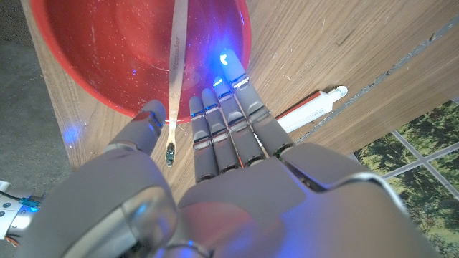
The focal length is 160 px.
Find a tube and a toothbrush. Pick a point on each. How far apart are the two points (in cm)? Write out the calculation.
Tube: pixel (311, 107), depth ~ 27.3 cm
Toothbrush: pixel (176, 58), depth ~ 16.1 cm
Difference in the image plane ~ 19.7 cm
Depth difference = 27.3 - 16.1 = 11.2 cm
Total distance = sqrt(difference in the image plane**2 + depth difference**2) = sqrt(19.7**2 + 11.2**2) = 22.7 cm
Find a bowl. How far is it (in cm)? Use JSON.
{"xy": [94, 64], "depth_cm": 16.2}
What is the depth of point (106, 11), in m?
0.15
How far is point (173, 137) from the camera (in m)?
0.21
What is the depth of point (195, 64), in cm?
19.9
